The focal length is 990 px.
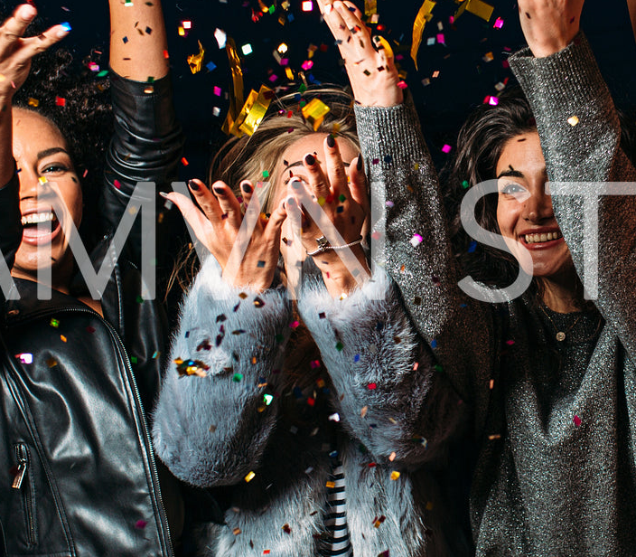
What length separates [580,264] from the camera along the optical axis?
120cm

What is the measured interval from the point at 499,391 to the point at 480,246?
22 centimetres

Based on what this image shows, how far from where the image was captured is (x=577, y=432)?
1.33 m

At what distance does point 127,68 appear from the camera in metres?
1.55

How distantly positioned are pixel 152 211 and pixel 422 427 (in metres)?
0.56

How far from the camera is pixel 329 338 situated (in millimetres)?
1298

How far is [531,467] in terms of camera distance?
136 centimetres

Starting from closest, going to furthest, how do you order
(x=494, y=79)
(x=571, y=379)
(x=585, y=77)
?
(x=585, y=77) < (x=571, y=379) < (x=494, y=79)

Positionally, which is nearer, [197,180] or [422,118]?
[197,180]

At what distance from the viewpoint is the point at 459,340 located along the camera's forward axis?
1.31 metres

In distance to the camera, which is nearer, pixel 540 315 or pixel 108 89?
pixel 540 315

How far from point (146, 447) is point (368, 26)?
0.65m

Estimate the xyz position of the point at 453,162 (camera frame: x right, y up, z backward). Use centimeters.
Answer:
(21, 18, -154)

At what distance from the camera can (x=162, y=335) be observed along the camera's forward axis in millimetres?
1558

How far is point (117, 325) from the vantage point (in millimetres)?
1544

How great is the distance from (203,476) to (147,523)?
0.12 m

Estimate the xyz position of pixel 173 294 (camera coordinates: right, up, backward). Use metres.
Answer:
(-0.24, -0.03, -1.70)

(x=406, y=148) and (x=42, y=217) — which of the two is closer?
(x=406, y=148)

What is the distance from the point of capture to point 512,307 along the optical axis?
4.66ft

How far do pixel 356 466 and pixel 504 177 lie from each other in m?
0.47

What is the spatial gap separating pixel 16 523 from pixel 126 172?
0.54 meters

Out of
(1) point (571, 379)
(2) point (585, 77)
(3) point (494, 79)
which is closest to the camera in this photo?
(2) point (585, 77)

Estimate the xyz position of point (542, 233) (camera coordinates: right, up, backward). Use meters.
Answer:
(0.32, 0.06, -1.37)
